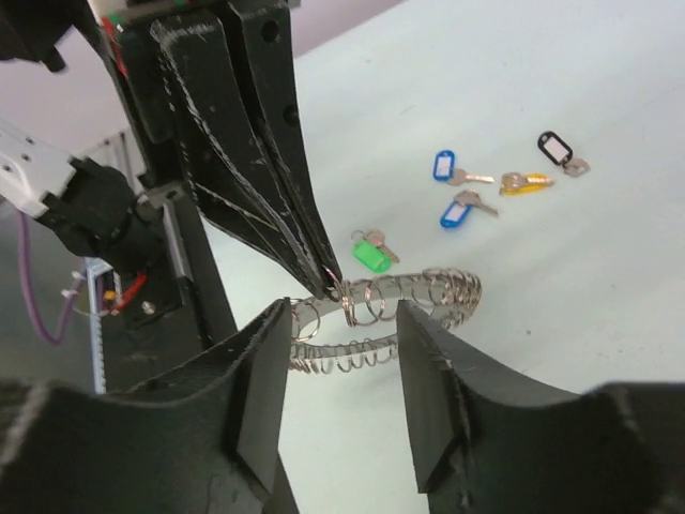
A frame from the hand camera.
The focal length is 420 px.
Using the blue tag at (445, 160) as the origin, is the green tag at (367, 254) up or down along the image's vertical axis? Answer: down
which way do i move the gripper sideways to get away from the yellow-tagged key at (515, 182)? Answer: left
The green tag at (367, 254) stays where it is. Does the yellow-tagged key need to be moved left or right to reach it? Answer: left
